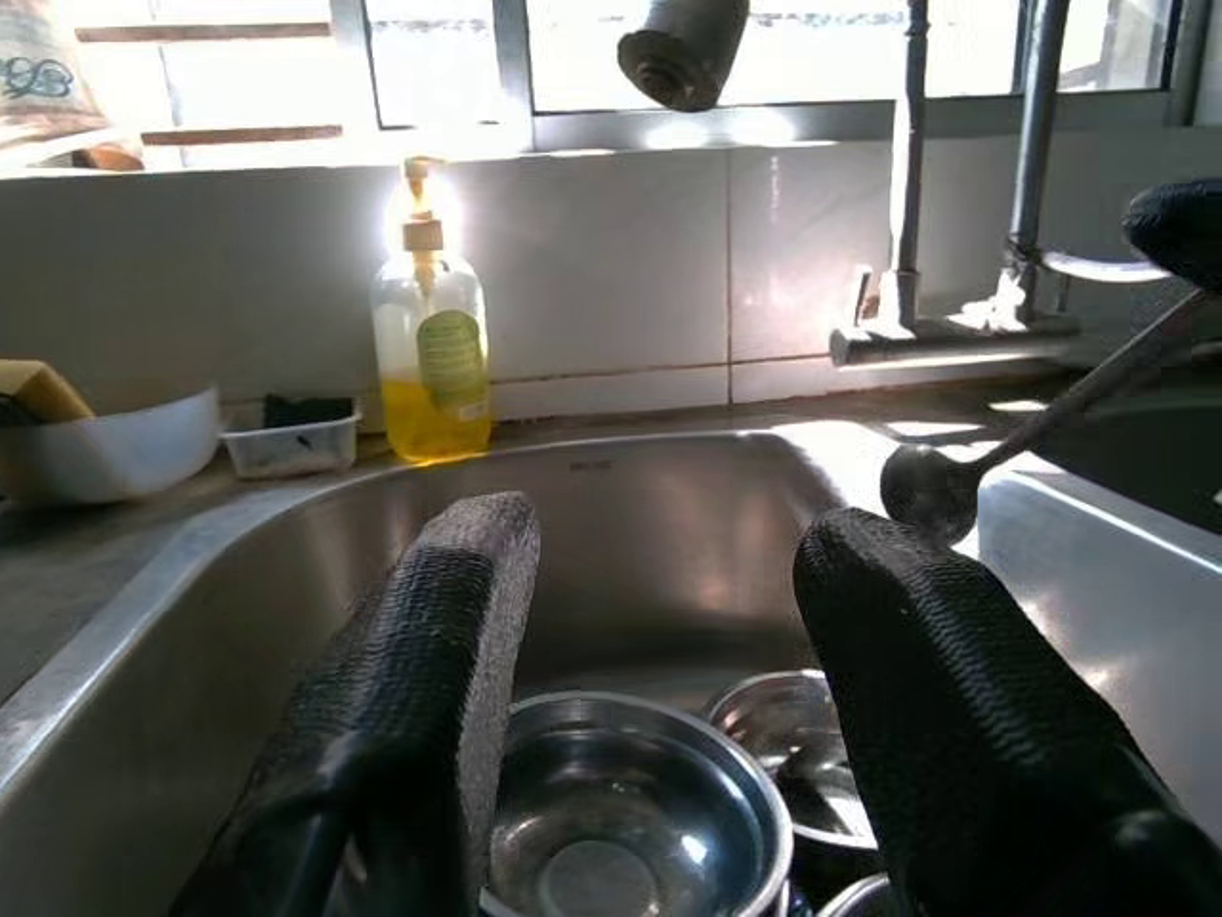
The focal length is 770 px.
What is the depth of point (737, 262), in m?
0.567
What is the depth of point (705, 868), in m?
0.371
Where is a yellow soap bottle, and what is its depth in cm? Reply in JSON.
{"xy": [430, 333], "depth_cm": 47.7}
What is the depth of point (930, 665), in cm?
6.7
